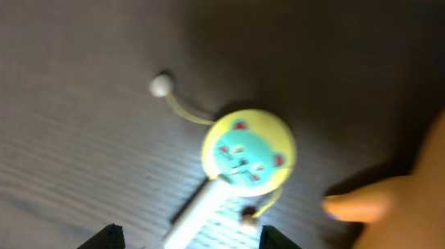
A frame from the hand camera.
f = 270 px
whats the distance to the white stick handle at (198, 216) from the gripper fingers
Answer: 2.7 inches
